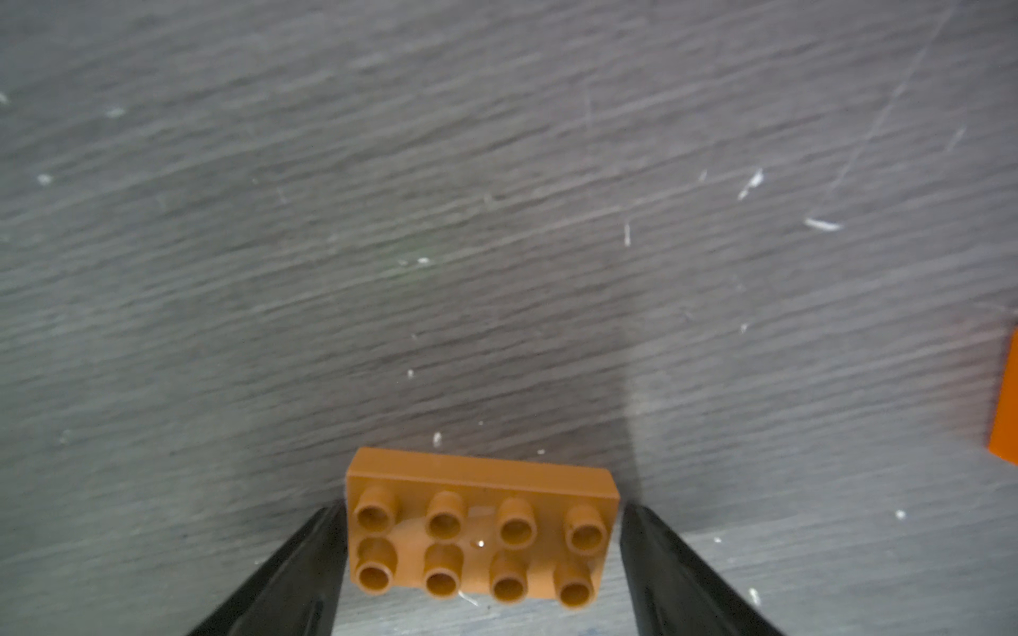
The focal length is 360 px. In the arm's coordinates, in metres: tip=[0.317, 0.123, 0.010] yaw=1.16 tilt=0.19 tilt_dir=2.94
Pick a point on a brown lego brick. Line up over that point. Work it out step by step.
Brown lego brick: at (479, 539)
Going straight down, the gripper lands at: (498, 523)
Gap right in the picture ≈ -0.004 m
Gap up in the picture ≈ 0.005 m (measured in the arm's xy plane; from this camera angle, the point appears below the landing spot)
Picture right, in the arm's axes = (cos(yaw), sin(yaw)) = (cos(1.16), sin(1.16)) = (0.399, 0.917)
Picture up, in the arm's axes = (-sin(yaw), cos(yaw)) = (-0.917, 0.399)
Move = gap right × picture right + gap up × picture up = -0.004 × (0.399, 0.917) + 0.005 × (-0.917, 0.399) = (-0.006, -0.002) m
Goal = tip + move = (0.317, 0.123) + (-0.006, -0.002) = (0.311, 0.121) m
Length of the move = √((-0.006)² + (-0.002)²) = 0.006 m
Lined up to begin with (within 0.02 m)? 0.006 < 0.02, so yes
